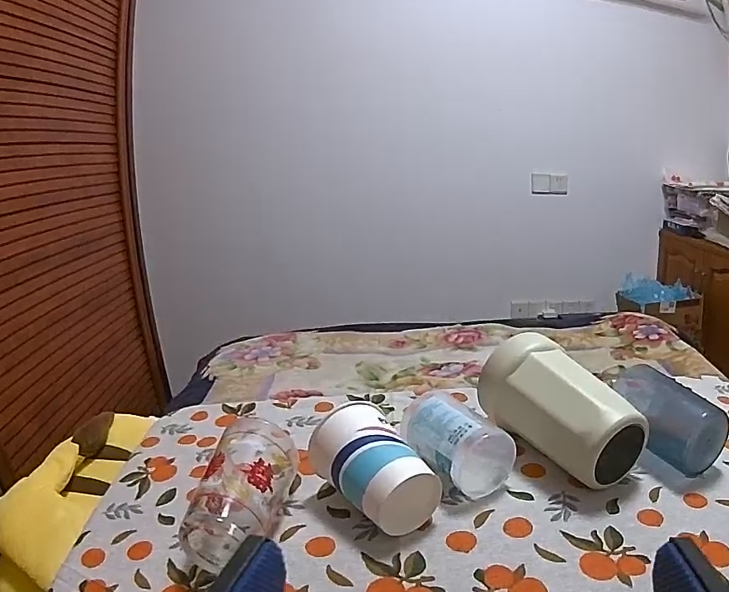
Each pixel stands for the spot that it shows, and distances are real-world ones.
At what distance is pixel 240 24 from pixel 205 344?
1498 mm

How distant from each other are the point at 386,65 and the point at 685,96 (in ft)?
4.772

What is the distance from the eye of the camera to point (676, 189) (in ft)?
6.770

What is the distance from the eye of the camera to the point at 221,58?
208.6cm

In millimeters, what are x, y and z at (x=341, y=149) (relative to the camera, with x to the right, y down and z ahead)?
(-117, -642, 2199)

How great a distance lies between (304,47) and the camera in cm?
208.0

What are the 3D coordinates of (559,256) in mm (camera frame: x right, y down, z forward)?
(906, -207, 2300)

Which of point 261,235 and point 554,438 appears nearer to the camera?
point 554,438

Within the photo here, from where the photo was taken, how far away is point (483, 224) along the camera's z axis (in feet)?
7.454

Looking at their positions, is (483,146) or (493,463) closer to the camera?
(493,463)

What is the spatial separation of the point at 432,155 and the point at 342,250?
1.881ft

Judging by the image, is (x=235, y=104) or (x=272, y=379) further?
(x=235, y=104)

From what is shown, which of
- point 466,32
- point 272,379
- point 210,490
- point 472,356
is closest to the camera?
point 210,490

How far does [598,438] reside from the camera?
1.048 ft

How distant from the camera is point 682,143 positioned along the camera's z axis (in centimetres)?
212.9

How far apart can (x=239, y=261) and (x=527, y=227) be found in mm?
1319

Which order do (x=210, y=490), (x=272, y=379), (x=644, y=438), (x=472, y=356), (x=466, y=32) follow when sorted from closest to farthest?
(x=210, y=490) → (x=644, y=438) → (x=272, y=379) → (x=472, y=356) → (x=466, y=32)

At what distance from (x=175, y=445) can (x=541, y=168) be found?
211.8 cm

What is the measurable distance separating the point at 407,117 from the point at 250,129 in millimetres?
679

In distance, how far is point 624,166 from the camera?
218.1 centimetres

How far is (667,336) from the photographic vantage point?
1.304 metres

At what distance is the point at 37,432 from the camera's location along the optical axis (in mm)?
778

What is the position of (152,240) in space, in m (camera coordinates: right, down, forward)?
(-1.010, -0.296, 2.292)
